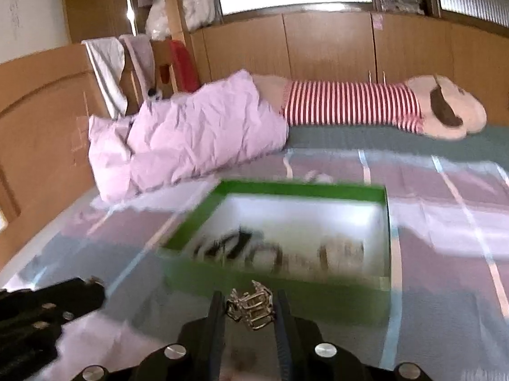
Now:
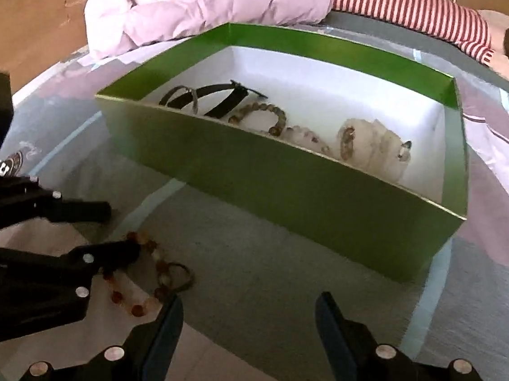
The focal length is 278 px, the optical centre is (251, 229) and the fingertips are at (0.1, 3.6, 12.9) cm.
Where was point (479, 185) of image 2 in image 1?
[417, 250]
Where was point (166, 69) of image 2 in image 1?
[193, 225]
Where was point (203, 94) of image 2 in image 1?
[225, 242]
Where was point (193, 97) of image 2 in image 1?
[219, 245]
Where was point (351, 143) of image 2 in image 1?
[325, 257]
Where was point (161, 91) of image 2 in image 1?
[194, 241]
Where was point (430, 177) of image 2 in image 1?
[379, 261]
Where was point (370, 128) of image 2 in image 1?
[335, 244]
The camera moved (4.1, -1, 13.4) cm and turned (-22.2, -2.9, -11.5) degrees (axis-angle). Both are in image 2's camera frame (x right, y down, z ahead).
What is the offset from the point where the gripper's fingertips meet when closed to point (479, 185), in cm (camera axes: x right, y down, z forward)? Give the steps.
Same point in image 1: (417, 250)
Lens distortion: too large to triangulate
Depth by eye ≈ 19.4 cm
Right of the camera ≈ 21.7 cm
Down from the camera ≈ -4.2 cm
From the fingertips = (right, down, depth) − fingertips = (21.7, -4.2, 19.4) − (0.1, 3.6, 12.9) = (21.6, -7.8, 6.5) cm
If I closed now, would that point be between the fingertips? no
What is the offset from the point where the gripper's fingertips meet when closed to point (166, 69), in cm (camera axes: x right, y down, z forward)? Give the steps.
Same point in image 1: (193, 225)
Lens distortion: too large to triangulate
Depth by eye ≈ 24.3 cm
Right of the camera ≈ -8.7 cm
Down from the camera ≈ -16.4 cm
From the fingertips = (right, down, depth) − fingertips = (-8.7, -16.4, 24.3) − (0.1, 3.6, 12.9) = (-8.8, -20.0, 11.4) cm
If I closed now, would that point be between the fingertips? no
